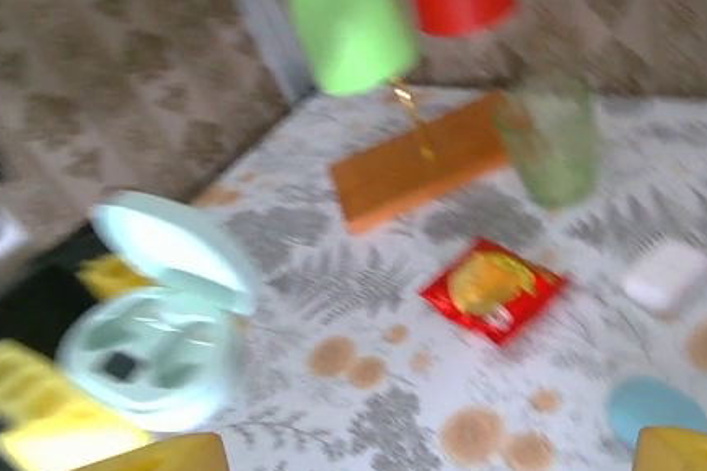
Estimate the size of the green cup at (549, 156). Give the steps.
Real size ≈ 11.8 cm
Opposite edges: (540, 74), (556, 208)
Size in the image = √((556 − 540)² + (208 − 74)²) = 135 px
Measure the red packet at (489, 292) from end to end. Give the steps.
Real size ≈ 7.1 cm
Opposite edges: (459, 323), (522, 259)
Size in the image = √((522 − 459)² + (323 − 259)²) = 90 px
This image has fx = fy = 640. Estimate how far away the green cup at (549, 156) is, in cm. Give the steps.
Depth = focal length × real size ÷ size in the image = 640 × 11.8 ÷ 135 = 55.9 cm
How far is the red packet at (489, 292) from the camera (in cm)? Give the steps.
Depth = focal length × real size ÷ size in the image = 640 × 7.1 ÷ 90 = 50.5 cm
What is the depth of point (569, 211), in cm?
55.5
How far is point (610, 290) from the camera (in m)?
0.475
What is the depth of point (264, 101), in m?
0.951
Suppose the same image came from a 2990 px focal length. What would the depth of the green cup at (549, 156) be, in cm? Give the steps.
Depth = focal length × real size ÷ size in the image = 2990 × 11.8 ÷ 135 = 261.3 cm
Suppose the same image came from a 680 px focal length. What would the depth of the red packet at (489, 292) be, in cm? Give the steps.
Depth = focal length × real size ÷ size in the image = 680 × 7.1 ÷ 90 = 53.6 cm
